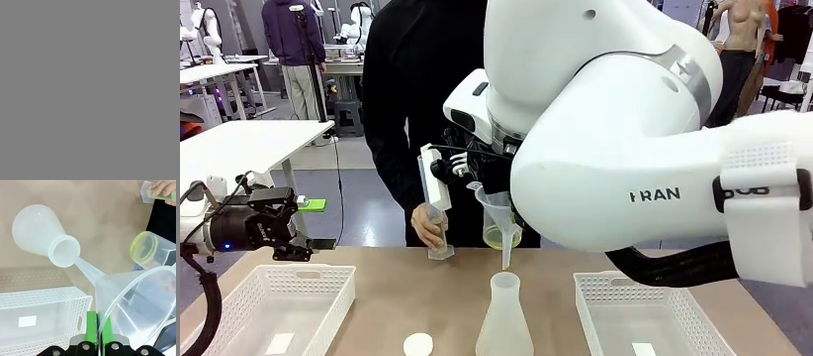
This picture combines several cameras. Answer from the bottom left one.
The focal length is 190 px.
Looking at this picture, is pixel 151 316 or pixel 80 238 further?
pixel 80 238

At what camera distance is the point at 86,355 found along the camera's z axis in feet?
0.30

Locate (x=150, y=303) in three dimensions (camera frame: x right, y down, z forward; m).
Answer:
(0.062, 0.034, 0.173)

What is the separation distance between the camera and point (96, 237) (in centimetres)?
48.7

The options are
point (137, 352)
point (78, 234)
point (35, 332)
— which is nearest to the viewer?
point (137, 352)

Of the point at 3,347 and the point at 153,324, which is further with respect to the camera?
the point at 3,347

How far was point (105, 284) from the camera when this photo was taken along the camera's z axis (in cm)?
15.1

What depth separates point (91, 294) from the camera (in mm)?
562

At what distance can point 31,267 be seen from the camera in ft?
1.38

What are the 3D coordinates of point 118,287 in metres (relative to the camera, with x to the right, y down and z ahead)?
(0.021, 0.014, 0.127)

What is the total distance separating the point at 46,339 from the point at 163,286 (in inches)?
18.68

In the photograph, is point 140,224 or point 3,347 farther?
point 140,224

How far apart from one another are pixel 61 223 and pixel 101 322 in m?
0.34

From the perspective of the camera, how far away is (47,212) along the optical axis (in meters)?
0.35

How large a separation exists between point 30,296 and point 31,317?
0.09 meters

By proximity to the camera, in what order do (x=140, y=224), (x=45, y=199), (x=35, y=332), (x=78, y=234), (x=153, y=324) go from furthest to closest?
(x=140, y=224), (x=35, y=332), (x=78, y=234), (x=45, y=199), (x=153, y=324)

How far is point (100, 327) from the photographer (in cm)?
12.2

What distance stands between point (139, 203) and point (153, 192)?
0.07 m

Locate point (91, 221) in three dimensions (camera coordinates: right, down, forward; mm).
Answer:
(9, -119, 459)

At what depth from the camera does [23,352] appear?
0.48 m

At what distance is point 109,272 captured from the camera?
1.863 ft

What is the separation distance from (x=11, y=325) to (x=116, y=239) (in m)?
0.38

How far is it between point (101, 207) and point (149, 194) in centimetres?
15.3
